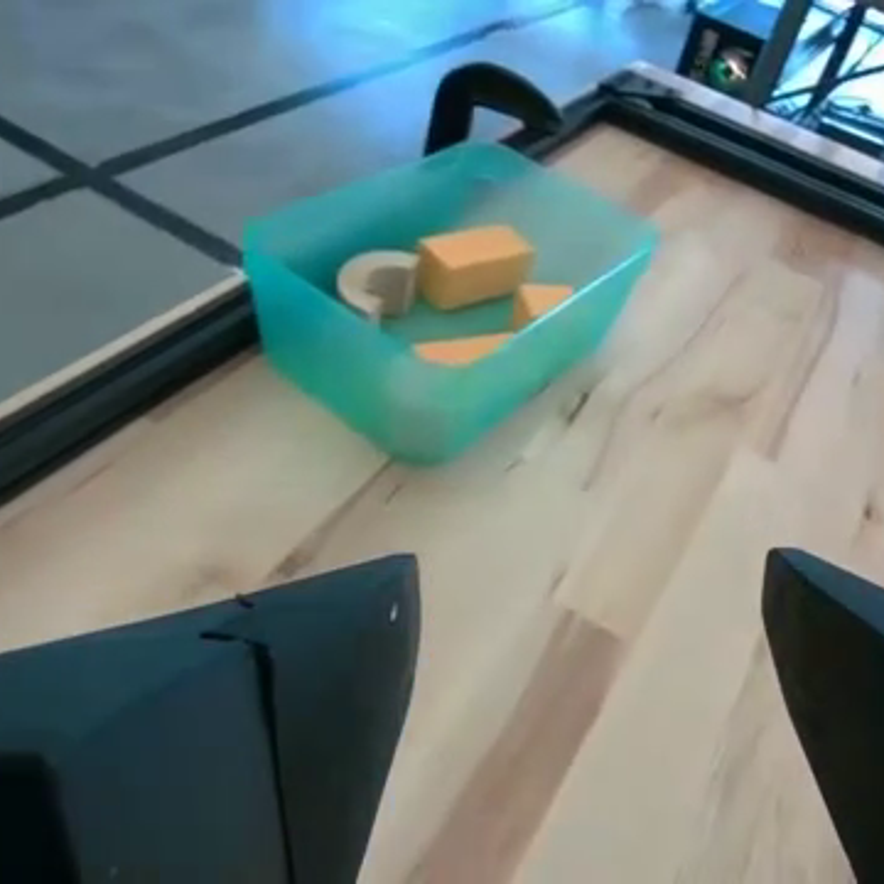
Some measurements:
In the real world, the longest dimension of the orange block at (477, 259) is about 3 in.
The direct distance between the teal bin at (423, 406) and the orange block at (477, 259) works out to 6 in.
